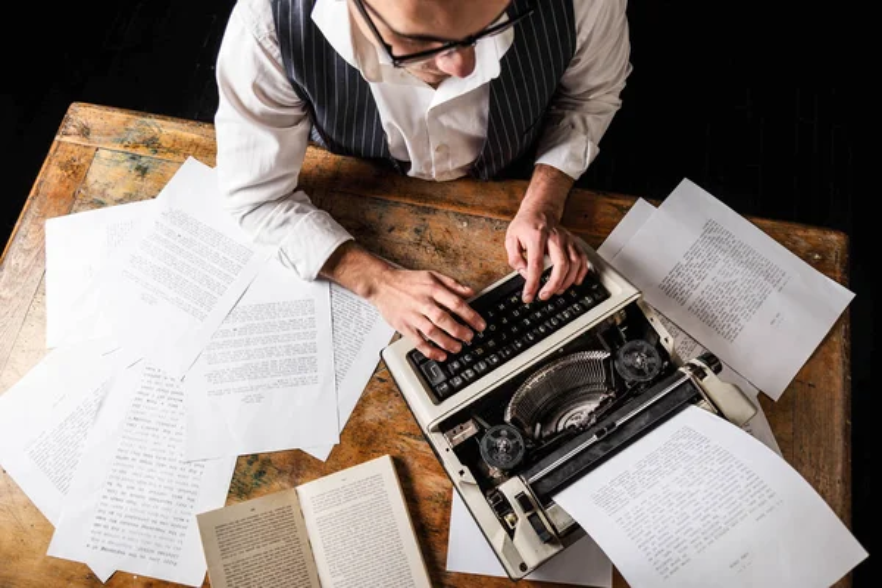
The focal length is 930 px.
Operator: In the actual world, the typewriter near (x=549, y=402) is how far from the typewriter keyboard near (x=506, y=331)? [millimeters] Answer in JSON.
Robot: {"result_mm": 106}
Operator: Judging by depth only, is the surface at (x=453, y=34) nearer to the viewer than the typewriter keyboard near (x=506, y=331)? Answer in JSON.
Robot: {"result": true}
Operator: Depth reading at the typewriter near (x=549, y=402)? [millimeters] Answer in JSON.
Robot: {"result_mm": 1128}
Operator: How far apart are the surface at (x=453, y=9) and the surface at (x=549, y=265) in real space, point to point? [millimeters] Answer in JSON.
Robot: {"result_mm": 364}
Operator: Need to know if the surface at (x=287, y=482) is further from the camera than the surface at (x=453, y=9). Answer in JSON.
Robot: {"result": true}
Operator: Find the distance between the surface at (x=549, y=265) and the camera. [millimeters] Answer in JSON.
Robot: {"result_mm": 1141}
